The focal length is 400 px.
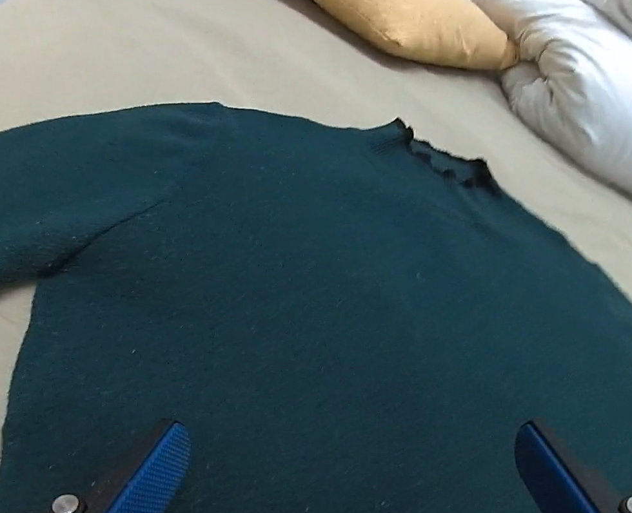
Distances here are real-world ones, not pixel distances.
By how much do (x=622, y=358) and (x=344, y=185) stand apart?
10.46 inches

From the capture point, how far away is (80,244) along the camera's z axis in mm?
158

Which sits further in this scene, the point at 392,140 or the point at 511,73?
the point at 511,73

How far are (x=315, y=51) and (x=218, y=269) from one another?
31.8 centimetres

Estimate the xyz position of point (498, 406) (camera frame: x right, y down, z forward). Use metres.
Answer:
(0.097, 0.078, 0.184)

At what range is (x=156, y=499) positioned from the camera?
0.082 meters

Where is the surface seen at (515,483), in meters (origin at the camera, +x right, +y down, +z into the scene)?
(0.100, 0.113, 0.158)

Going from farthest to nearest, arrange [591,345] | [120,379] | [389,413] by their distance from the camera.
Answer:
[591,345] → [389,413] → [120,379]

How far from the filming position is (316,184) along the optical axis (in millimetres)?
237

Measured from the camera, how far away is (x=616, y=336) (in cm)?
26.4

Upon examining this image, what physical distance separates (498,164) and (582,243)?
0.405ft

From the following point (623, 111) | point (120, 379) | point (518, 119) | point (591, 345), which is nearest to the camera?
point (120, 379)

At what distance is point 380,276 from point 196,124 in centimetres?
14.3

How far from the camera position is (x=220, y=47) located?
336mm

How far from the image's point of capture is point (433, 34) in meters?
0.422

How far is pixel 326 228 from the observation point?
0.706 feet

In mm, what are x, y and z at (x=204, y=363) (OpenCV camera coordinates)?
(-45, 42, 151)

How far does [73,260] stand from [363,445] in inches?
5.93

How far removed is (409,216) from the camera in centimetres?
25.1

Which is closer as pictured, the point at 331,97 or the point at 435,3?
the point at 331,97

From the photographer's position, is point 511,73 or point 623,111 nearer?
point 623,111

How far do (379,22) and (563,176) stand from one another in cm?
30.5

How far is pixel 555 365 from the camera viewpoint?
0.216 metres
